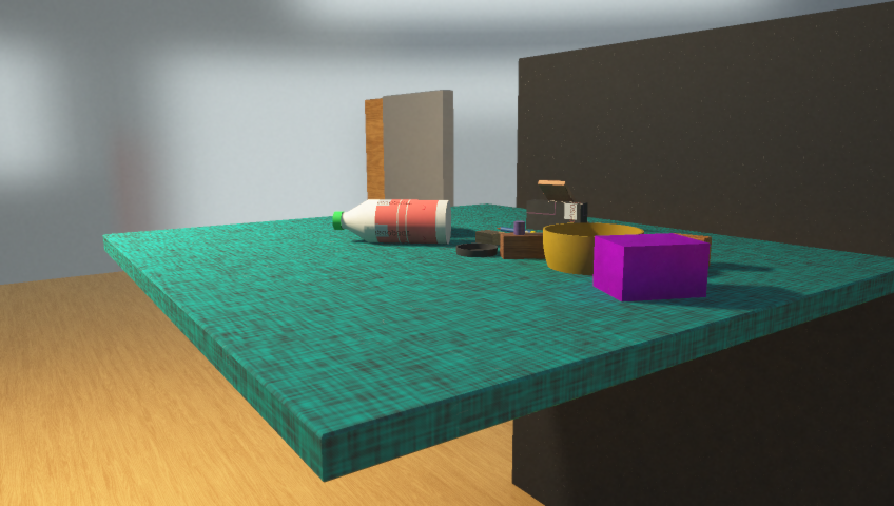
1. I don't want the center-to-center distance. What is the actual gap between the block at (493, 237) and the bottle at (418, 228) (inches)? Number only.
1.6
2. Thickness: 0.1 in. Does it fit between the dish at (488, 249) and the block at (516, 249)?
Yes
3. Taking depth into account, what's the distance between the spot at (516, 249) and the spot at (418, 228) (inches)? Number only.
6.8
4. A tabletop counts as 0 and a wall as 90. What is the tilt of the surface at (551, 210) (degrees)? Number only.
90
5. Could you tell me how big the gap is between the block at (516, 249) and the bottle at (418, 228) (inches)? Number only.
4.0
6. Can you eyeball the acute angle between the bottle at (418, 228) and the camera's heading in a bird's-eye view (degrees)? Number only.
82
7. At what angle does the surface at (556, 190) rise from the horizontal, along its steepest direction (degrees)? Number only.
39
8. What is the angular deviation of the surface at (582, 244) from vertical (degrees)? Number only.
2
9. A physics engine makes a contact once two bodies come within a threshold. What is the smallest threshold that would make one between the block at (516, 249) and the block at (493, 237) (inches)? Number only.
3.1
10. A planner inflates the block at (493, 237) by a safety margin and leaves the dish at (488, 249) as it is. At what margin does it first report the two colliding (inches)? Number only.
1.6
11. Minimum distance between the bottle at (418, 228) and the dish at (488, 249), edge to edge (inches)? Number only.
1.7
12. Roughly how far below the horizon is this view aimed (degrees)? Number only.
10
